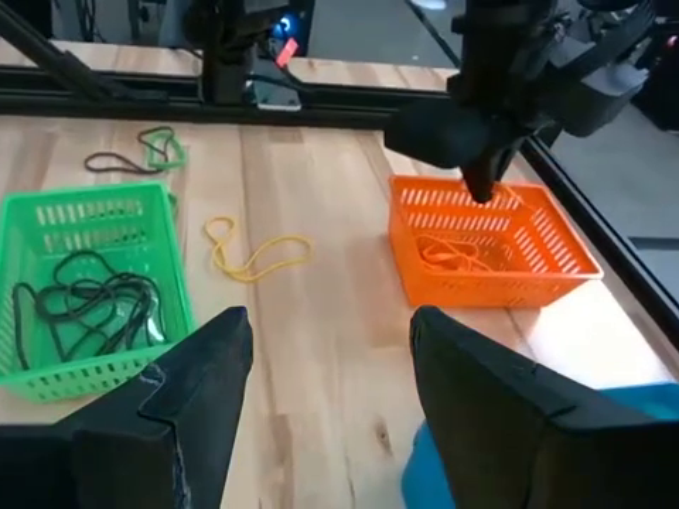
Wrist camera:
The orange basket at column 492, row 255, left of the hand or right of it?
Right.
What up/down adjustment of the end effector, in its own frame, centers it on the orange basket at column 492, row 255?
Down by 10.0 cm.
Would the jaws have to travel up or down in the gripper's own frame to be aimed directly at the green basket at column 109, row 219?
Down.
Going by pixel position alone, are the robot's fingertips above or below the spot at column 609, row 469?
Above.
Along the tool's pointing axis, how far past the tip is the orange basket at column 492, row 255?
About 30.6 cm.
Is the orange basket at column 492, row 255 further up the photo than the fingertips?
Yes.
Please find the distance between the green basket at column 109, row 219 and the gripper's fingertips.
About 29.9 cm.
